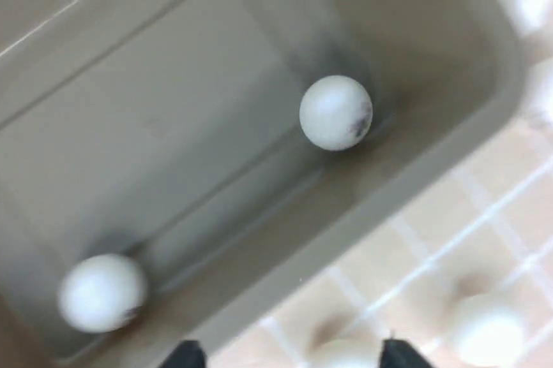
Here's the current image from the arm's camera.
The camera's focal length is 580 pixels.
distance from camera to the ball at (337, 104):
30.3 cm
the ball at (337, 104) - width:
4.0 cm
